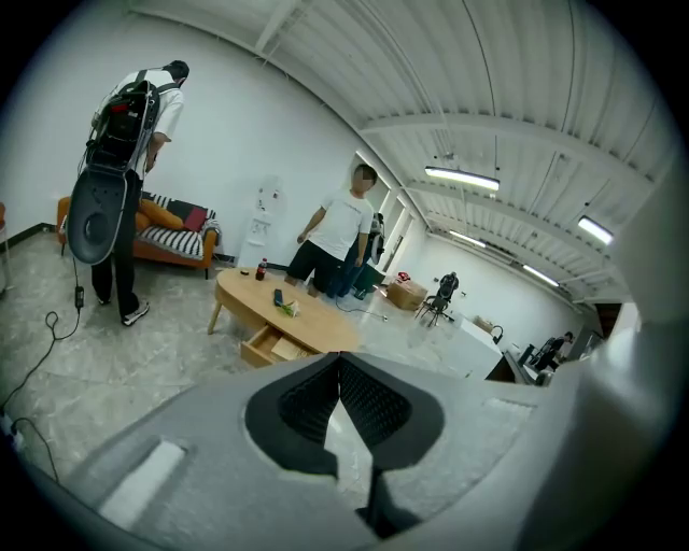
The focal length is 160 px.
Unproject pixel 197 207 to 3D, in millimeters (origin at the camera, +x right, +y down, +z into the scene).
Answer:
(-1696, -792, 1479)

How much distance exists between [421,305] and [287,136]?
4852 mm

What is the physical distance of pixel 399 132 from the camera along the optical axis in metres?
2.060

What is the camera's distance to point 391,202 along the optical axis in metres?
3.878

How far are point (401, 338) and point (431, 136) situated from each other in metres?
3.089

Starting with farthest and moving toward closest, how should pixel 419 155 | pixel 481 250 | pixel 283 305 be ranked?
pixel 481 250 > pixel 419 155 > pixel 283 305

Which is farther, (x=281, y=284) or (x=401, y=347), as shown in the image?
(x=401, y=347)

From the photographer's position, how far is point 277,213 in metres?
2.252

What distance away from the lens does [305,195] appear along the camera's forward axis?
2401mm

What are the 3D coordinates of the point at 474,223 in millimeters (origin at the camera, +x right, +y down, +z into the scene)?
(3751, -1422, 3710)

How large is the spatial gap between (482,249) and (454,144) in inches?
158.76

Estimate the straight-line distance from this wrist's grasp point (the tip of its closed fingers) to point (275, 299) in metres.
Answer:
0.913

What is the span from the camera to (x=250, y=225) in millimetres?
1794

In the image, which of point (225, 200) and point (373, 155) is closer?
point (225, 200)

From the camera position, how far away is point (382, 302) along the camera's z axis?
3.618m

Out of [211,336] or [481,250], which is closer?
[211,336]

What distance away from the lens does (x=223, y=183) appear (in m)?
1.597

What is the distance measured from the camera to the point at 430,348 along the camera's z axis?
7.646 feet

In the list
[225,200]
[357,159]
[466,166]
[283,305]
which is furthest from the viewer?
[357,159]

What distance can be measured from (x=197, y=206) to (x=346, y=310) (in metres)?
2.424

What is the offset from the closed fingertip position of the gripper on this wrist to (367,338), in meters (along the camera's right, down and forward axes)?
(0.321, 0.739, 1.782)

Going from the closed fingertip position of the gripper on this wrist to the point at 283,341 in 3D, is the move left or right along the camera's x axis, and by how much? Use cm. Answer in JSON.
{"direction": "left", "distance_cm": 28.9}

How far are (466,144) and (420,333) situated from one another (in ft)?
10.463

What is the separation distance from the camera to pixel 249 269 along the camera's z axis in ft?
3.804

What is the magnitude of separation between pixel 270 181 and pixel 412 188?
3.254 meters

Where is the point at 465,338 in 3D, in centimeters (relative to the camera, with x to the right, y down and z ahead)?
(179.4, 93.2, 191.0)

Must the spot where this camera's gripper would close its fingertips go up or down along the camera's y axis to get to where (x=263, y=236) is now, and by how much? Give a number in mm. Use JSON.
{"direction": "up", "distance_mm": 538}
